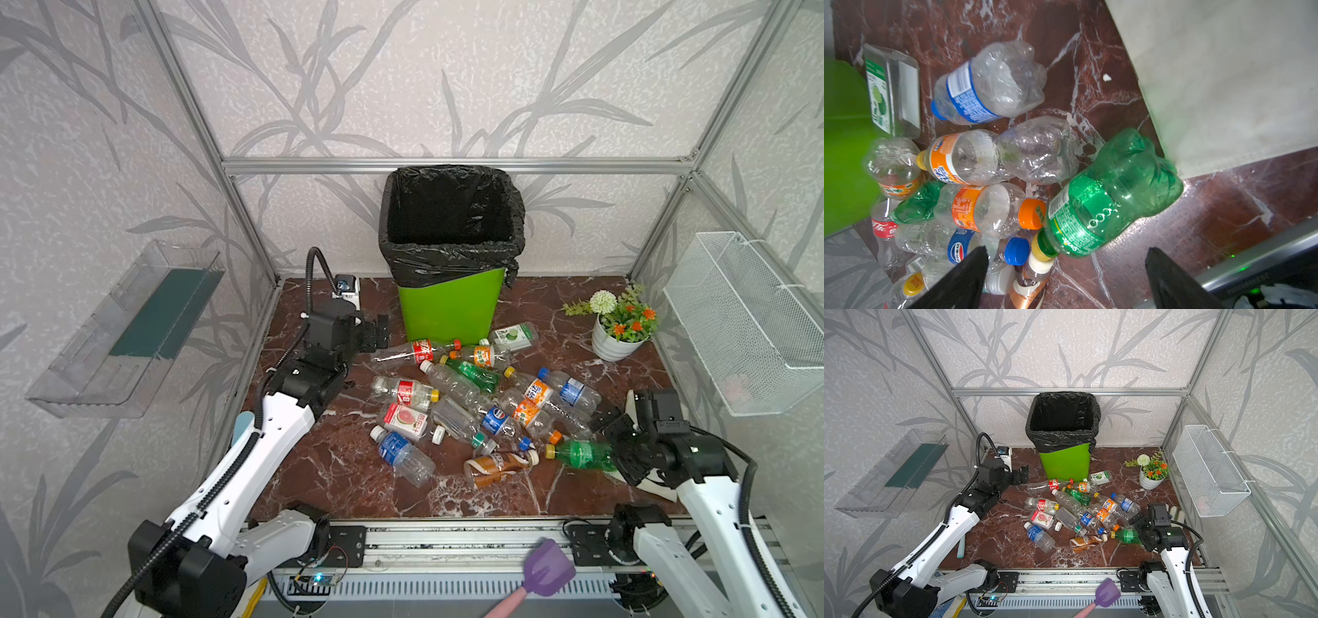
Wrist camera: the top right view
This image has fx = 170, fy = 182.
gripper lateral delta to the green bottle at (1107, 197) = Right by 32 mm
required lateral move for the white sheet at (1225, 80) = Right
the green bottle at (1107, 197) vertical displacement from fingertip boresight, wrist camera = Up by 6 mm
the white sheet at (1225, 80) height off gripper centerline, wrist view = Up by 77 mm
